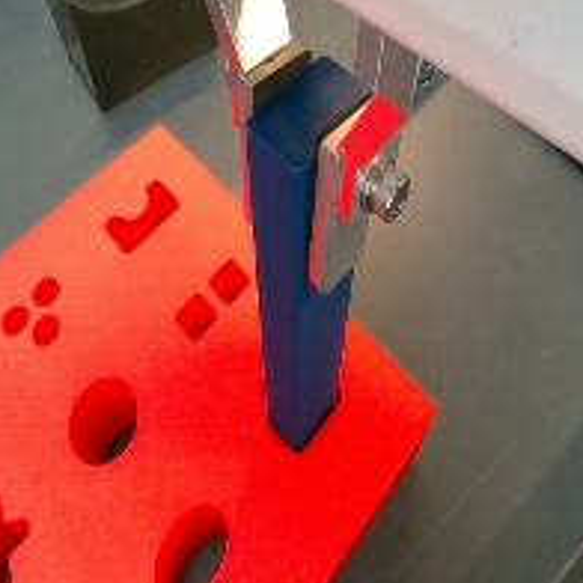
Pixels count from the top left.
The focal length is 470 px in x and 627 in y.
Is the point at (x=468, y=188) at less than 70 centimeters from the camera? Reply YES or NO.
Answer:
YES.
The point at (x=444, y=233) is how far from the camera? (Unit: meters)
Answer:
Roughly 0.344 meters.
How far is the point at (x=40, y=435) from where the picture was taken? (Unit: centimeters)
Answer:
Roughly 22.3 centimeters.
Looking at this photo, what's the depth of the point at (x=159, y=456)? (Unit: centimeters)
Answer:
Roughly 22.0 centimeters.
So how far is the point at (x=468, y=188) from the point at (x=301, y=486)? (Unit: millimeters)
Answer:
Roughly 235 millimeters.
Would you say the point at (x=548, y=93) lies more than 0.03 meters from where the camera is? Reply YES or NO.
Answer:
YES.
